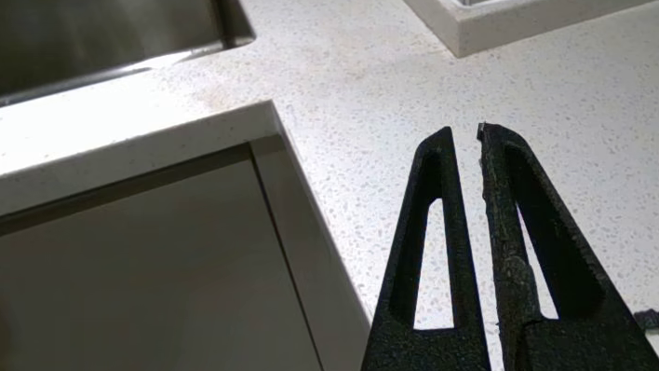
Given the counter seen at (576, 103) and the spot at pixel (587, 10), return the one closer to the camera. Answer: the counter seen at (576, 103)
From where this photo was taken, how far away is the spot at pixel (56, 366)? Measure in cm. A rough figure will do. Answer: 71 cm
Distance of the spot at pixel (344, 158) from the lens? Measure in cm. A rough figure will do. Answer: 47 cm
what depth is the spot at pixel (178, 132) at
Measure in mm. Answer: 535 mm
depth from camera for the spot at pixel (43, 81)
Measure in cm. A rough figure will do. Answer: 99 cm
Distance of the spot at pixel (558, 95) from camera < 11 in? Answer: no
